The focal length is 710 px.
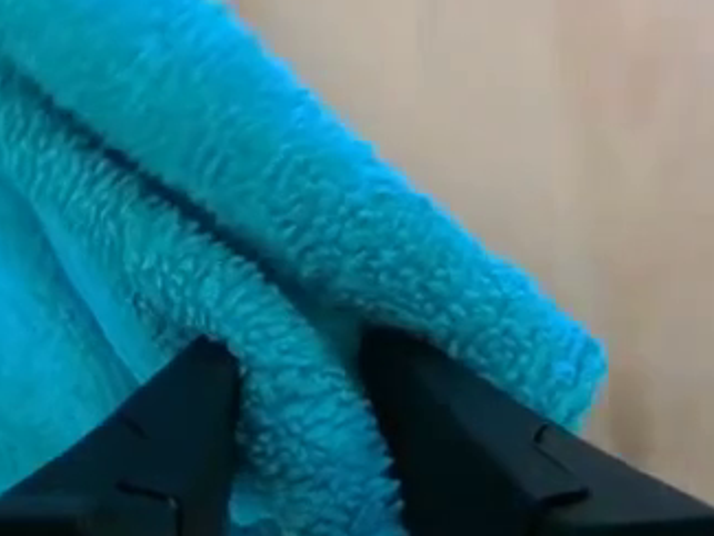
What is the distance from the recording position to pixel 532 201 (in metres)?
0.102

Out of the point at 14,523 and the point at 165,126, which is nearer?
the point at 14,523

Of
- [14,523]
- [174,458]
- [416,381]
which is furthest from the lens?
[416,381]

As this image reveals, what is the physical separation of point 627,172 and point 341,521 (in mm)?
60

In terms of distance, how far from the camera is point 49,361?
106 millimetres

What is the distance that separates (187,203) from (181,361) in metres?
0.026

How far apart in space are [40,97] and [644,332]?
0.093 meters

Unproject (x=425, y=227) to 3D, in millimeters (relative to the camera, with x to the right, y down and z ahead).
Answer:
(9, -6, 99)

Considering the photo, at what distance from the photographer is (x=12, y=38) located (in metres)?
0.102

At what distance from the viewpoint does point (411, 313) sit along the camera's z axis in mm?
99

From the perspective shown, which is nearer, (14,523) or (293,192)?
(14,523)

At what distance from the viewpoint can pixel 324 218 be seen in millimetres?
99

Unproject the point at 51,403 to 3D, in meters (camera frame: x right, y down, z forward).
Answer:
(-0.048, 0.021, 0.106)

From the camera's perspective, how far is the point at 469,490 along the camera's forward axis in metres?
0.078

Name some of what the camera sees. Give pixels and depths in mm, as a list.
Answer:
- teal towel [293, 370]: 95 mm

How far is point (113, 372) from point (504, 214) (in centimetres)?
6.2

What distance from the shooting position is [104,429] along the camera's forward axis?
69mm

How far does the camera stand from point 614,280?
0.331 ft
